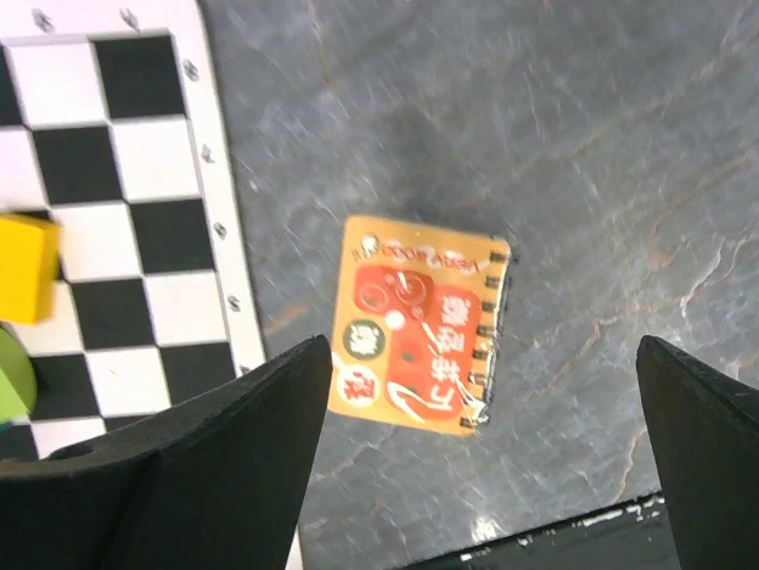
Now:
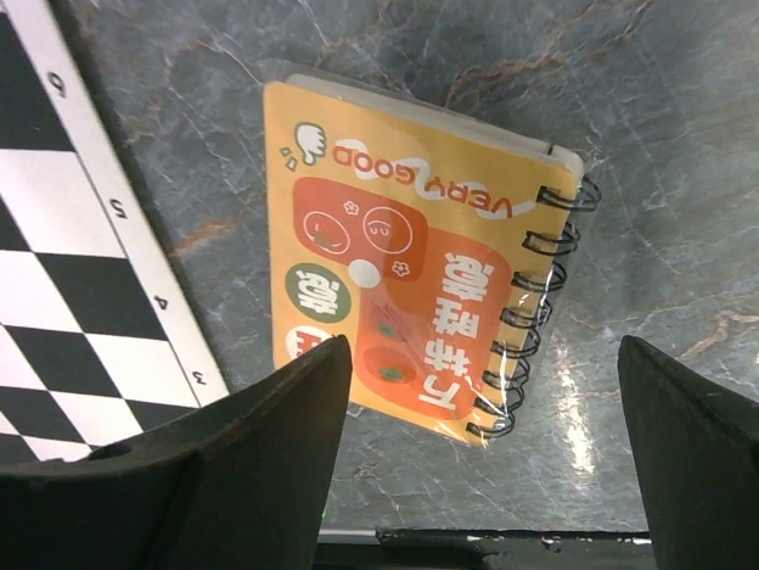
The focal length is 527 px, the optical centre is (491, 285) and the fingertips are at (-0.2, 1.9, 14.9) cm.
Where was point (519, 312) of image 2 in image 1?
[486, 326]
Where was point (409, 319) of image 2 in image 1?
[421, 346]
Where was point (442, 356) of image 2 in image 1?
[442, 369]
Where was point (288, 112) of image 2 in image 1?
[359, 230]
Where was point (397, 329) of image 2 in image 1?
[414, 355]
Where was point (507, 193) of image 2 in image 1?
[475, 257]
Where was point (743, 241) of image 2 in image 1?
[594, 276]
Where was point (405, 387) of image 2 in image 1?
[419, 400]
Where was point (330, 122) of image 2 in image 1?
[381, 232]
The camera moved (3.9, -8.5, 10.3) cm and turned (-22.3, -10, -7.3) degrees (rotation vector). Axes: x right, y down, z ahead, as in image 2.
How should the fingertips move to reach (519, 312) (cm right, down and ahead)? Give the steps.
In image 1: (486, 326)
Lens distortion: small
Without the rotation = (486, 326) rotated by (22.3, 10, 7.3) degrees = (590, 120)
Disparity in y = 120 - 312 = -192 px
Pixels from centre = 120 - 285 = -165 px
Depth = (focal length × move down - pixels from centre × move ahead) / disparity = (527 × (-8.5) - (-165) × 10.3) / (-192) = (-4479.5 - (-1699.5)) / (-192) = -2780 / (-192) = 14.5 cm
Right of the camera = (x - centre x) × depth / focal length = (519 - 491) × 14.5 / 527 = 0.8 cm
Down from the camera = (y - centre y) × depth / focal length = (312 - 285) × 14.5 / 527 = 0.7 cm
From the fingertips = (right, down, depth) - fingertips = (0.8, 0.7, 14.5) - (-0.2, 1.9, 14.9) = (1.0, -1.2, -0.4) cm
Between the fingers? maybe
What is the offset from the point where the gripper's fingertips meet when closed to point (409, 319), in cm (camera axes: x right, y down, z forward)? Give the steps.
In image 1: (421, 346)
Lens distortion: small
Without the rotation = (421, 346) rotated by (22.3, 10, 7.3) degrees = (520, 134)
Disparity in y = 134 - 319 = -185 px
Pixels from centre = 134 - 285 = -151 px
Depth = (focal length × move down - pixels from centre × move ahead) / disparity = (527 × (-8.5) - (-151) × 10.3) / (-185) = (-4479.5 - (-1555.3)) / (-185) = -2924.2 / (-185) = 15.8 cm
Right of the camera = (x - centre x) × depth / focal length = (409 - 491) × 15.8 / 527 = -2.5 cm
Down from the camera = (y - centre y) × depth / focal length = (319 - 285) × 15.8 / 527 = 1.0 cm
From the fingertips = (right, down, depth) - fingertips = (-2.5, 1.0, 15.8) - (-0.2, 1.9, 14.9) = (-2.3, -0.9, 0.9) cm
Between the fingers? maybe
